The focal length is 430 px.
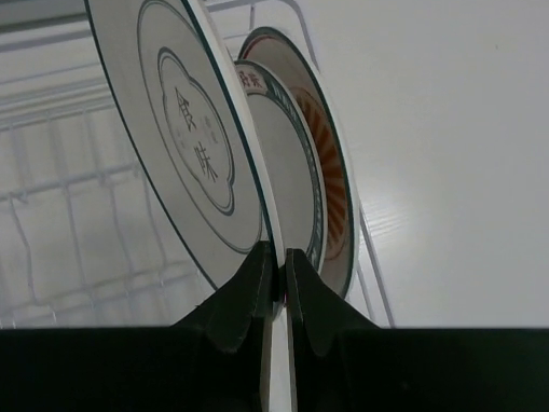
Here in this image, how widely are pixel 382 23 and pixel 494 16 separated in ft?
0.44

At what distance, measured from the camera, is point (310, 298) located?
3.80 inches

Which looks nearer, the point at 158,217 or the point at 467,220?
the point at 158,217

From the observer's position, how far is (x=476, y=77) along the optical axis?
0.45 metres

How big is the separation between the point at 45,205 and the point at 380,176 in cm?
31.6

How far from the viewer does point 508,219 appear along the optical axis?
0.44m

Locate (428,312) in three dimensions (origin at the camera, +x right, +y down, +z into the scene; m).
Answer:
(0.152, 0.105, 0.417)

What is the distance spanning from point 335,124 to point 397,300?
260 mm

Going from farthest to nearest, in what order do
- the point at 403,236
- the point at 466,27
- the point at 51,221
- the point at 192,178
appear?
1. the point at 466,27
2. the point at 403,236
3. the point at 51,221
4. the point at 192,178

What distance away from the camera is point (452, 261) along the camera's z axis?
426mm

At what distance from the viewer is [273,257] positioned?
0.14 meters

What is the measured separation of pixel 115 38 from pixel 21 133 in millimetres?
249

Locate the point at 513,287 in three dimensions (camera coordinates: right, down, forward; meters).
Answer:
(0.247, 0.084, 0.431)

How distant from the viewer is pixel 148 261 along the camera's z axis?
388 millimetres

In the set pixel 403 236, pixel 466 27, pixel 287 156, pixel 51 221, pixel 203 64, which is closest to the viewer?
pixel 203 64

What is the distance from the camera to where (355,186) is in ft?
0.71

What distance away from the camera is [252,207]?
171 mm

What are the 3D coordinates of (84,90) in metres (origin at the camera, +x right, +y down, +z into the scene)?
(-0.178, -0.109, 0.397)

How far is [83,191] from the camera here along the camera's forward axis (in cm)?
38.8

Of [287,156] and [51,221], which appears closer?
[287,156]

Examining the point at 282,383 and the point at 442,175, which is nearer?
the point at 282,383

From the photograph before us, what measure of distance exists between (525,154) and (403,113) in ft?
0.47

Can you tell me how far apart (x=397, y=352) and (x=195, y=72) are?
140mm
